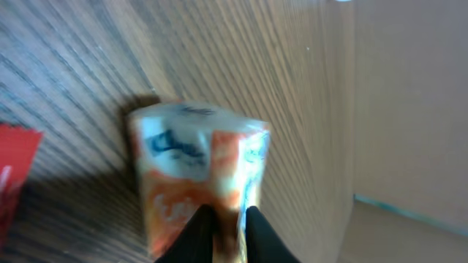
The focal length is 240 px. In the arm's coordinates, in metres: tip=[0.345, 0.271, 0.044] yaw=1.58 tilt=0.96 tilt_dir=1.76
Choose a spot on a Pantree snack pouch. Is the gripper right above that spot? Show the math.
Pantree snack pouch: pixel (200, 145)
Where the gripper would land: (231, 217)
Error right in the image ≈ -0.006 m
Error up in the image ≈ 0.031 m
Image right, in the arm's axes = (cos(yaw), sin(yaw)) = (cos(1.58), sin(1.58)) = (-0.009, 1.000)
Image up, in the arm's axes = (-sin(yaw), cos(yaw)) = (-1.000, -0.009)
Move = error right × image right + error up × image up = -0.006 × (-0.009, 1.000) + 0.031 × (-1.000, -0.009) = (-0.031, -0.006) m
New position = tip + move = (0.345, 0.271) + (-0.031, -0.006) = (0.314, 0.265) m
Distance to move = √((-0.031)² + (-0.006)²) = 0.032 m
Lined up (within 0.02 m)? 0.032 ≥ 0.02, so no
